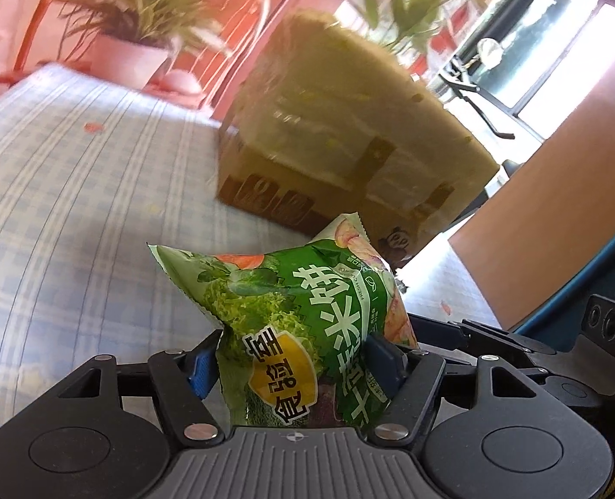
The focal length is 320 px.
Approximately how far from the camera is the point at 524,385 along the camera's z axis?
70 mm

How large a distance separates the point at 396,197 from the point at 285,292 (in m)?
0.270

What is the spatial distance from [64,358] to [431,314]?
444 mm

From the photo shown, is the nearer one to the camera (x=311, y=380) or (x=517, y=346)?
(x=311, y=380)

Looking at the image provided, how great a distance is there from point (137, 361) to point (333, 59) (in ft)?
0.901

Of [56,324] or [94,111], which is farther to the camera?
[94,111]

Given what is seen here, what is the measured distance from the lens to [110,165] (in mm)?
276

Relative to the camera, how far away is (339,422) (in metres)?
0.128

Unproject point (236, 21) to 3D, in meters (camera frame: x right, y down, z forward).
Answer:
(-0.122, -0.409, 0.460)

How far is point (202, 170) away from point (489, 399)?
36.6cm

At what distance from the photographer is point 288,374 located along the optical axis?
0.381 ft

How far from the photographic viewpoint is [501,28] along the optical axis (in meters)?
1.433

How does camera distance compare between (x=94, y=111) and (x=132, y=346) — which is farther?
(x=94, y=111)

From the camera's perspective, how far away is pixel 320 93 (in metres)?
0.262

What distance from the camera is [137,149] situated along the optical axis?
31.7cm

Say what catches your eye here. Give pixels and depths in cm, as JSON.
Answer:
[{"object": "tall cardboard box", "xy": [345, 141], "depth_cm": 30.0}, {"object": "green snack bag", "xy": [302, 314], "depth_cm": 12.3}, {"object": "potted plant", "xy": [138, 46], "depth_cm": 40.8}, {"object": "blue checked tablecloth", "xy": [64, 228], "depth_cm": 20.1}]

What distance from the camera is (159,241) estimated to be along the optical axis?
25.5cm

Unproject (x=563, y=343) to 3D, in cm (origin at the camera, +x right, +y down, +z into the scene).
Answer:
(54.3, 19.1, 49.8)
